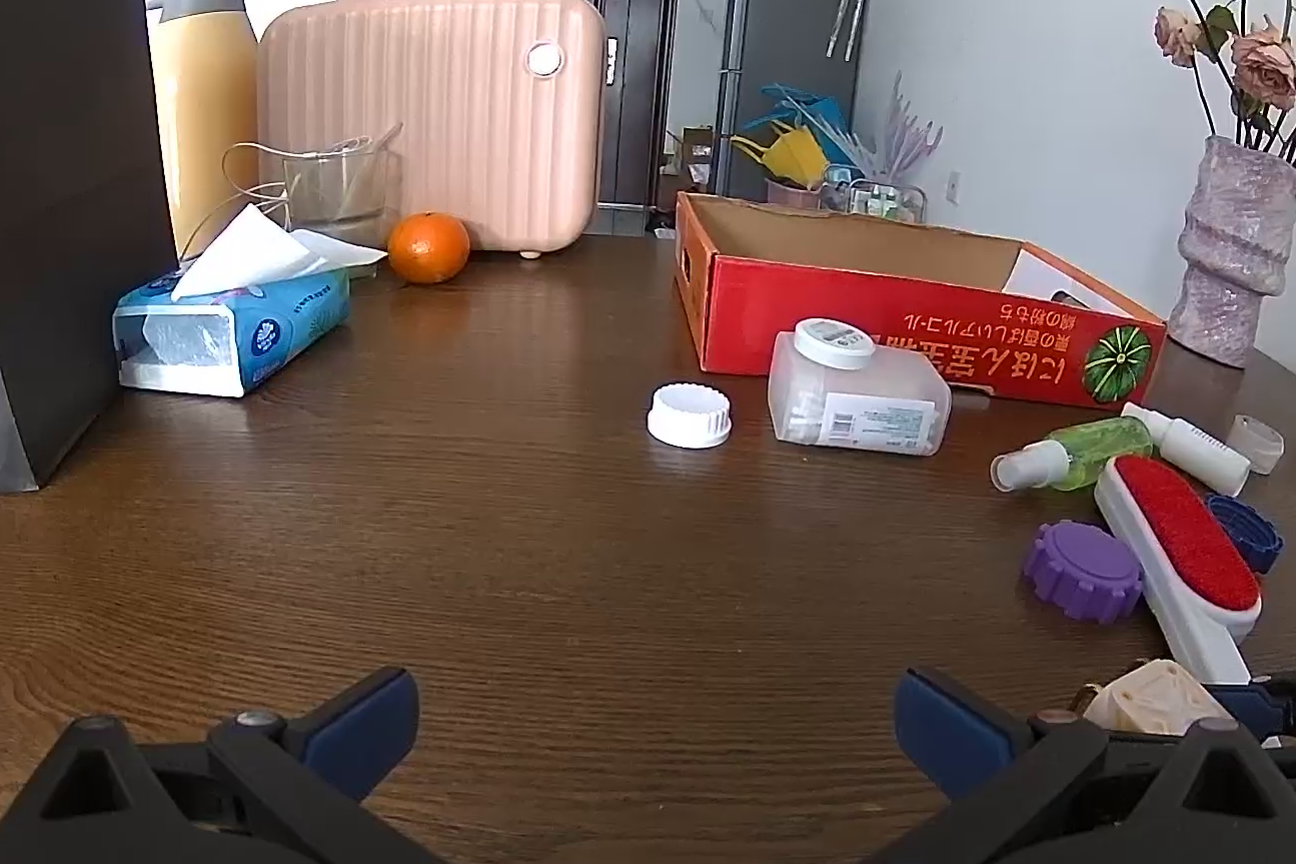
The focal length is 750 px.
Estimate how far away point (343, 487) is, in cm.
30.1
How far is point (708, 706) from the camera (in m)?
0.218
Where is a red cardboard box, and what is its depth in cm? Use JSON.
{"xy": [1004, 316], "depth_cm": 41.6}
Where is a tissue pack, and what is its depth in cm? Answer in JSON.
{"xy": [225, 343], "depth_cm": 34.6}
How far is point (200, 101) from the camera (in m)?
0.514
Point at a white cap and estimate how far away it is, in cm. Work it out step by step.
Pixel: (688, 415)
Edge pixels: (649, 415), (730, 415)
Size in pixels = 730 - 649 = 81 px
Actual size ≈ 3.9 cm
Depth = focal length × actual size / size in pixels = 750 × 3.9 / 81 = 36.1 cm
